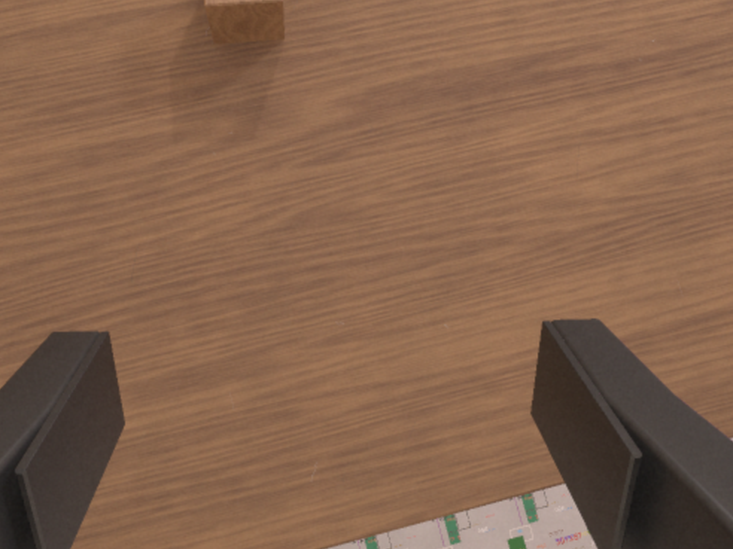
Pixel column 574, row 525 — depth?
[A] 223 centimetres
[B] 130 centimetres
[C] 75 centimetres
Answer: B
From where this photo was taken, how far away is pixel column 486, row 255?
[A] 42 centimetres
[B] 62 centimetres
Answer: A
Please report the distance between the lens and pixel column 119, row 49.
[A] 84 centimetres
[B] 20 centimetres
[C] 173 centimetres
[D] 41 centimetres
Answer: D
